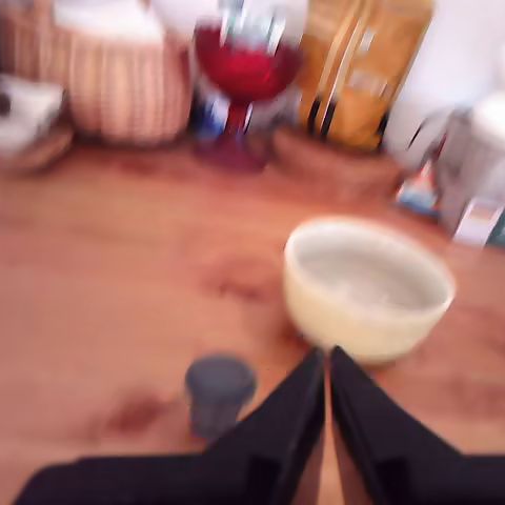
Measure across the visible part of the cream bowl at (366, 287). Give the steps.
True size: about 10.8 cm
Edges: (284, 256), (437, 323)
Size in pixels = sqrt((437 - 284)^2 + (323 - 256)^2) = 167 px
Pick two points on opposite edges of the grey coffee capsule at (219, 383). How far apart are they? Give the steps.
True size: about 4.4 cm
Edges: (190, 426), (237, 358)
Size in pixels = sqrt((237 - 190)^2 + (426 - 358)^2) = 83 px
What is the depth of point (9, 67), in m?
0.519
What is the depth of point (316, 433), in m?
0.109
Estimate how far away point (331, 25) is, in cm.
57.5
